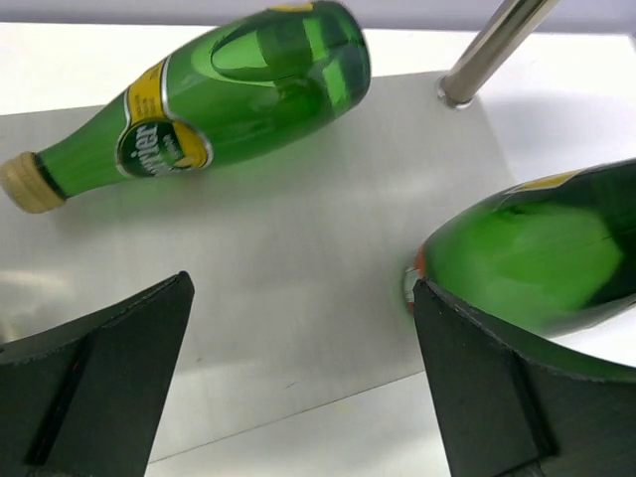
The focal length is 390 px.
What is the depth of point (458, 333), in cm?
10.4
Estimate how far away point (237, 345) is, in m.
0.202
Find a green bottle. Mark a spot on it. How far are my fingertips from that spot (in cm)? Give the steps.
Where the fingertips would meet: at (301, 287), depth ≈ 14.9 cm
Green bottle: at (270, 77), depth ≈ 16.6 cm
Forward = object depth − fingertip depth = 16.6 − 14.9 = 1.7 cm
Right of the fingertips ≈ -1.4 cm
Down from the fingertips ≈ -8.8 cm
Distance = √(forward² + right² + down²) = √(1.7² + (-1.4)² + (-8.8)²) = 9.1 cm
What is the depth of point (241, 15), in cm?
32.8
